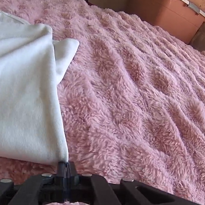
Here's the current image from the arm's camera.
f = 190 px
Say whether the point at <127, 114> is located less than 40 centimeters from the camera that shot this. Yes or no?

Yes.

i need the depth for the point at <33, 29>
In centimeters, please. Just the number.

31.8

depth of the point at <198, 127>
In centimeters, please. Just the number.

31.8

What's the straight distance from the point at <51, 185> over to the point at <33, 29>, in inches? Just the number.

12.1

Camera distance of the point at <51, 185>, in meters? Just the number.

0.090

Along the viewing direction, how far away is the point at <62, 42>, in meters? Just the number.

0.295

